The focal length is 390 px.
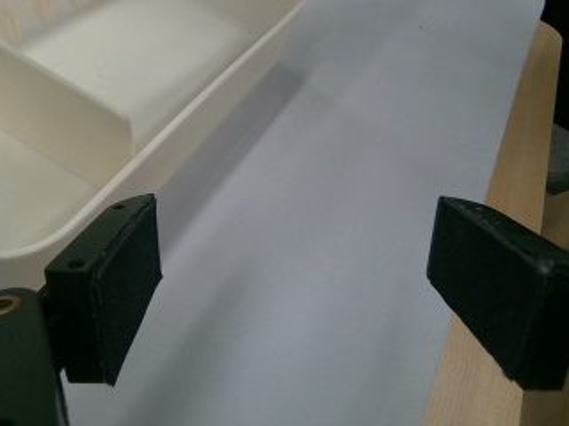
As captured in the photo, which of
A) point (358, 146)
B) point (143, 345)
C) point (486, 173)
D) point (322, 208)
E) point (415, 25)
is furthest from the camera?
point (415, 25)

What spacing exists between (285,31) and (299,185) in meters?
0.087

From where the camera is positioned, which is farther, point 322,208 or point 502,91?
point 502,91

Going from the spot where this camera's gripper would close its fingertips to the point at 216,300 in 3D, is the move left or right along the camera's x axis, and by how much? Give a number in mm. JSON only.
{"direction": "left", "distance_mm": 31}

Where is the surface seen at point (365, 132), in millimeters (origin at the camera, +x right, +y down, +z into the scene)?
(51, -52, 252)

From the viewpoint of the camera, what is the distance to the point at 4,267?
0.334 feet

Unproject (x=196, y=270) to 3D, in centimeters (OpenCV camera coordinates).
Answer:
(-4.0, 2.6, 17.0)

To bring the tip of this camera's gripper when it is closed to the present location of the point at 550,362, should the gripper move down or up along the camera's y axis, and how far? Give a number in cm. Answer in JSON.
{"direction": "down", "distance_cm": 2.2}

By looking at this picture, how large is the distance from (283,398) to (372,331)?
5.2 cm

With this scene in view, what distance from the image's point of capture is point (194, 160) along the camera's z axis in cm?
20.2

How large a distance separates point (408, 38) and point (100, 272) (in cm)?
33.5

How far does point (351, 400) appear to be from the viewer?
160 millimetres

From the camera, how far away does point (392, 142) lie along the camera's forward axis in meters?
0.254

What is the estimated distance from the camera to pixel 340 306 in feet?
0.596

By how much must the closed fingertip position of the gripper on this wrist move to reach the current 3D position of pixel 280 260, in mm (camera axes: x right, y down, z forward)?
(-4, 21, 73)

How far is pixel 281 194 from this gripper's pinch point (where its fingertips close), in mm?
96

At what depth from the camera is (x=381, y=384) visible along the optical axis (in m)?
0.167

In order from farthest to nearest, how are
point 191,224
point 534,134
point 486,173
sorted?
point 534,134, point 486,173, point 191,224

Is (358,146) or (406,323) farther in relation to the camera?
(358,146)

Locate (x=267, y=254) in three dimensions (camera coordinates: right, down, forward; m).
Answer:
(-0.008, 0.020, 0.185)

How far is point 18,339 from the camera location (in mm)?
59

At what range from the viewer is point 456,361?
0.604 feet

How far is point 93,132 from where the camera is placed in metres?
0.139

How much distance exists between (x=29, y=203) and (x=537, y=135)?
33.9 cm

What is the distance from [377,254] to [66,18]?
23.2 cm

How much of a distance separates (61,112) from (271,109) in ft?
0.420
